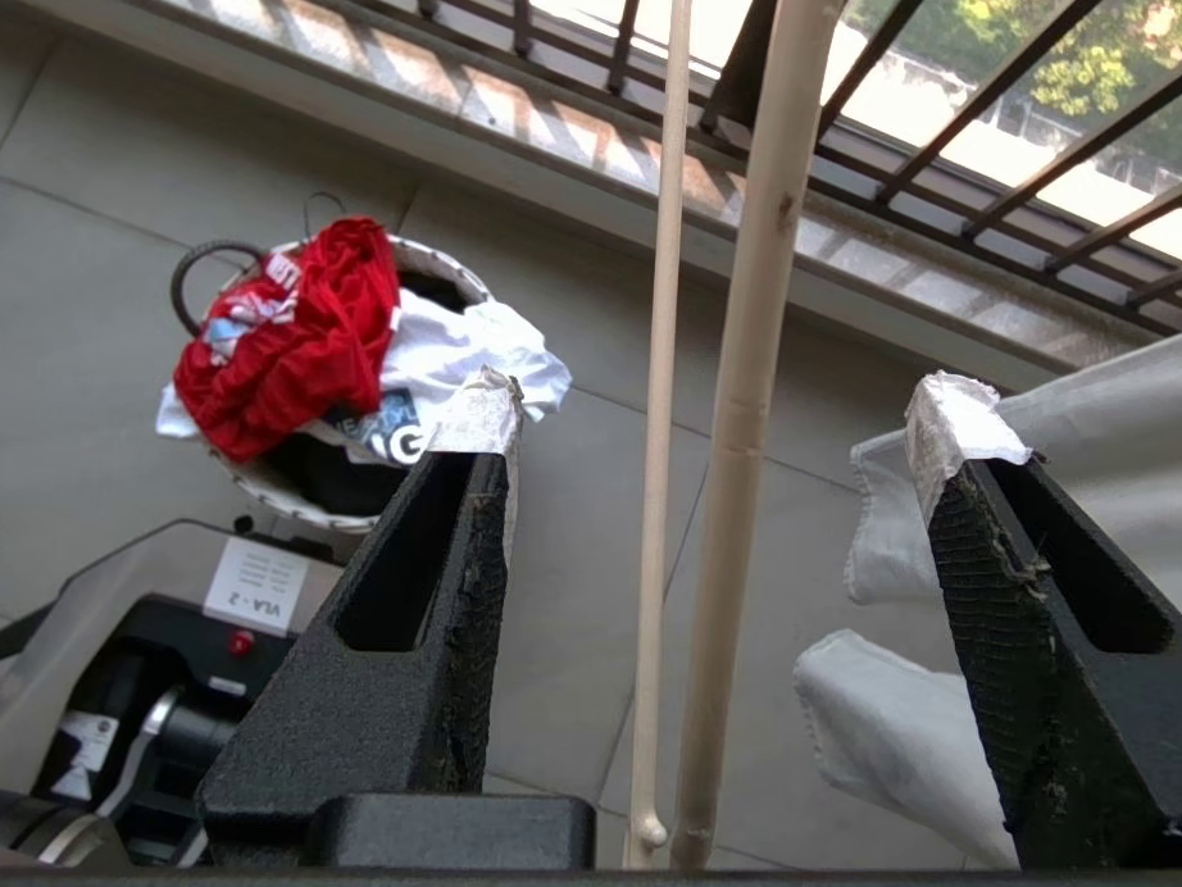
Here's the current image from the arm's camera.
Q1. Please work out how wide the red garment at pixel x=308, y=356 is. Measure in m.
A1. approx. 0.163 metres

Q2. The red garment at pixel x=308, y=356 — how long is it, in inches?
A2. approx. 10.1 inches

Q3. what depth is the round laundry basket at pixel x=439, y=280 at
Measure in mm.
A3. approx. 1026 millimetres

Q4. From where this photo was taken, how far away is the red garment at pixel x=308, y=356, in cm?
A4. approx. 86.0 centimetres

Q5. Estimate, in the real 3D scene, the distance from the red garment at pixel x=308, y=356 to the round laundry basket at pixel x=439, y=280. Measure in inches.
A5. approx. 8.6 inches

